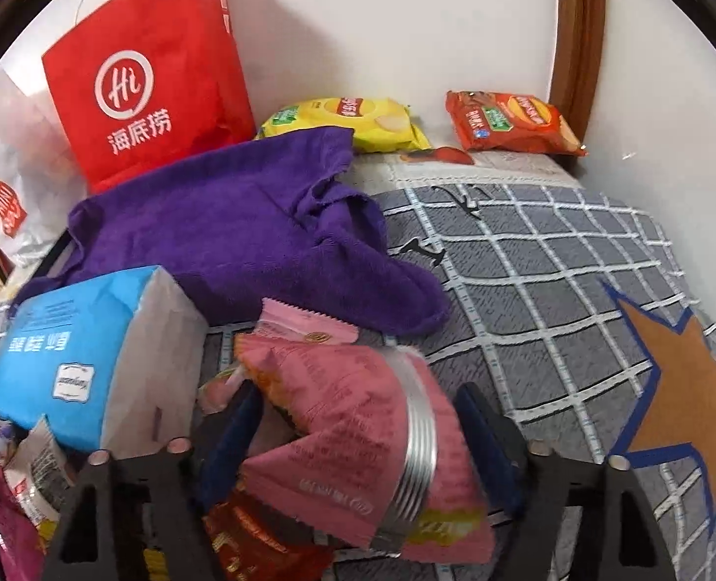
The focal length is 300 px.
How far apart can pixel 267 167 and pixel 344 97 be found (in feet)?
0.577

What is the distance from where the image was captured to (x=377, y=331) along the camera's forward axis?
0.486 feet

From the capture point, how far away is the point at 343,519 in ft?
0.208

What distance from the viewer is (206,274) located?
13.4 centimetres

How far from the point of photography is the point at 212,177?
277mm

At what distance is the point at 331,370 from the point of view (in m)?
0.087

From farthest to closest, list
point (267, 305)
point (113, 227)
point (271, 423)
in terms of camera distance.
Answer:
point (113, 227), point (267, 305), point (271, 423)

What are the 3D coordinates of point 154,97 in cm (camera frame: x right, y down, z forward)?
(-21.4, -20.7, 21.8)

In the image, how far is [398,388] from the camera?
0.254ft

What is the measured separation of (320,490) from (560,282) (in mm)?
175

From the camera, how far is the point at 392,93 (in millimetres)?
354

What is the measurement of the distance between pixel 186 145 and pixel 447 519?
0.369 metres

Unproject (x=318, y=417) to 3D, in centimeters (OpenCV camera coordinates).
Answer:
(-1.1, 3.4, 7.6)

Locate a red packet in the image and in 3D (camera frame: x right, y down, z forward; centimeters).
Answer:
[255, 541], at (-3.5, 8.3, 7.1)

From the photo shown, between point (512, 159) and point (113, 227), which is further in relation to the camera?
point (512, 159)

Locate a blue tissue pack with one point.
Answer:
(78, 354)

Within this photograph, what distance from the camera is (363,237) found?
15.9cm

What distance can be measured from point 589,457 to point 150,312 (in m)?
0.197

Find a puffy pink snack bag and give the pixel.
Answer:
[349,413]

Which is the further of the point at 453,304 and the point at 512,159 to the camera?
the point at 512,159
